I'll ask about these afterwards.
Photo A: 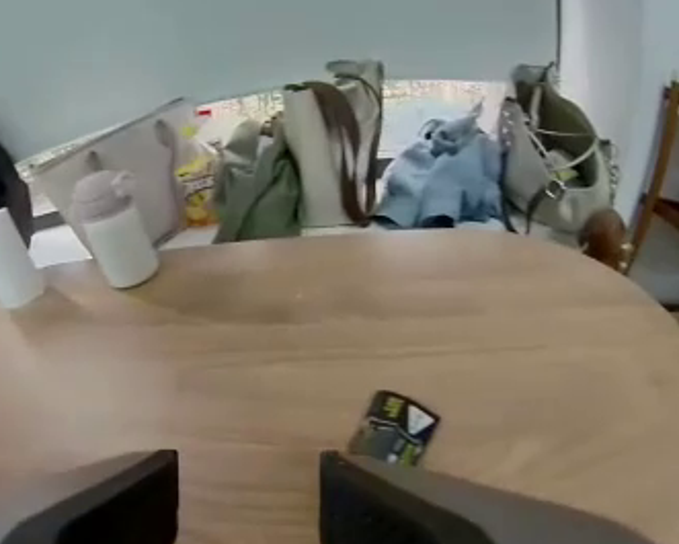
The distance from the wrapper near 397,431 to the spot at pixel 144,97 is 30.1 inches.
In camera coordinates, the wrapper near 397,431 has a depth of 6.8 inches.
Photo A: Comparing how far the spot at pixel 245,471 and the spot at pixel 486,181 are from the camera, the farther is the spot at pixel 486,181.
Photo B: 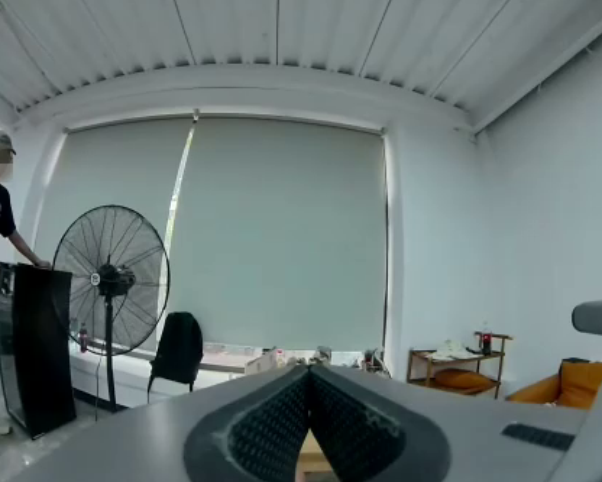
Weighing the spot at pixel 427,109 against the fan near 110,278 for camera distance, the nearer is the fan near 110,278.
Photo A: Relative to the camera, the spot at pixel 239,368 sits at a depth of 8.6 inches.
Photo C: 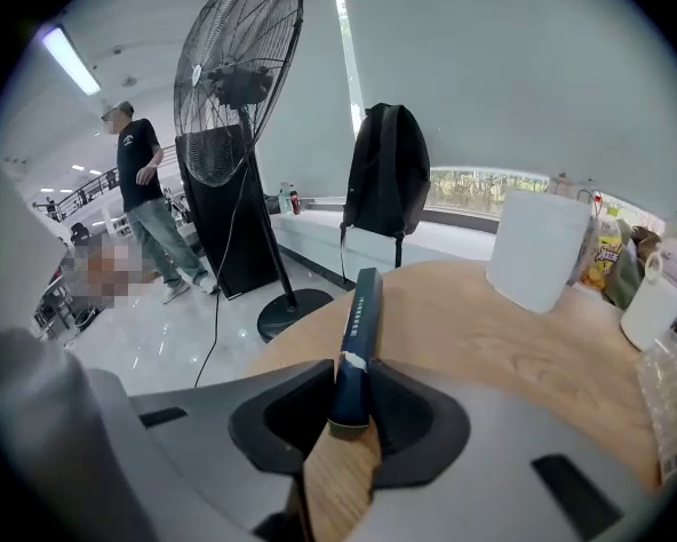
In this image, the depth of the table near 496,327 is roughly 5.1 inches.
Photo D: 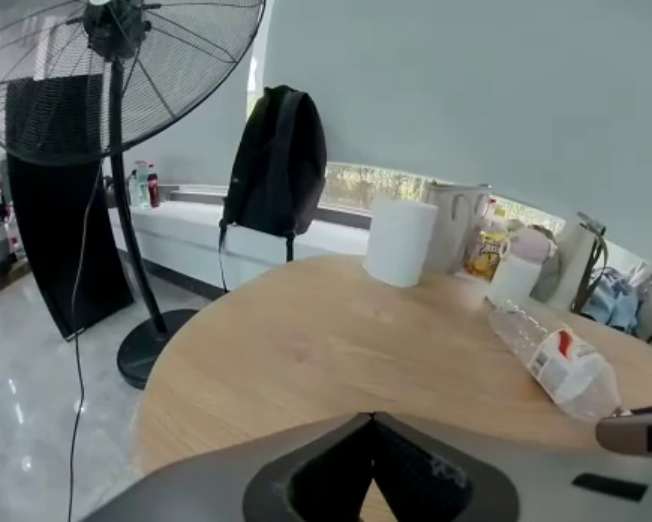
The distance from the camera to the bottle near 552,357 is 5.4 inches.
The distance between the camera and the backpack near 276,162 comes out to 25.6 inches.
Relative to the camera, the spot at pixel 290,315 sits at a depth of 10.5 inches.
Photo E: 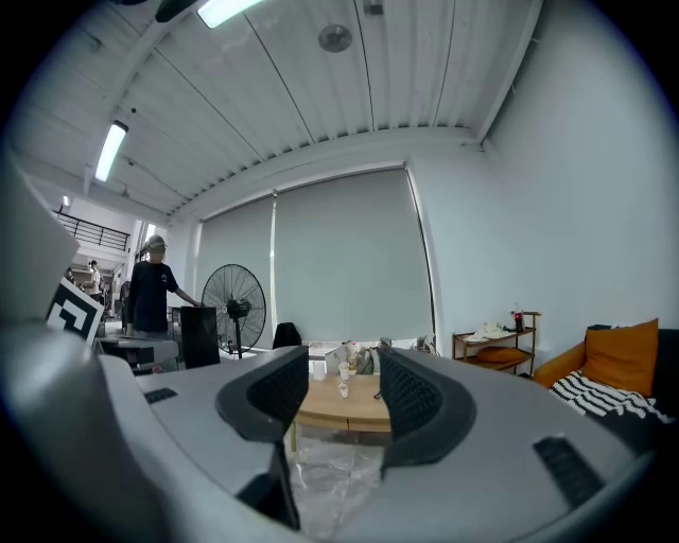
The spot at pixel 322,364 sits 45.4 inches from the camera.
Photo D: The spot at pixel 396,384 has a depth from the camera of 6.8 inches.
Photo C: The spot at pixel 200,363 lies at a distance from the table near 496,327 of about 39.8 inches.
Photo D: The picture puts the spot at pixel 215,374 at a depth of 7.1 inches.
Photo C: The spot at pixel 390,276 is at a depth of 9.7 inches.
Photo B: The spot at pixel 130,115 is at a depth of 67.5 inches.
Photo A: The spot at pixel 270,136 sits 24.3 inches from the camera.
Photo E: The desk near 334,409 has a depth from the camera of 29.1 inches.
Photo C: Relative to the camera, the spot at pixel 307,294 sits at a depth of 37.3 inches.
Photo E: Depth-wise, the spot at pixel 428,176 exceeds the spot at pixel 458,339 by 13.5 inches.
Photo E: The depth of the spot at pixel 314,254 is 69.4 inches.
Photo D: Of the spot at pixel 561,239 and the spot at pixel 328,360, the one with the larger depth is the spot at pixel 561,239.
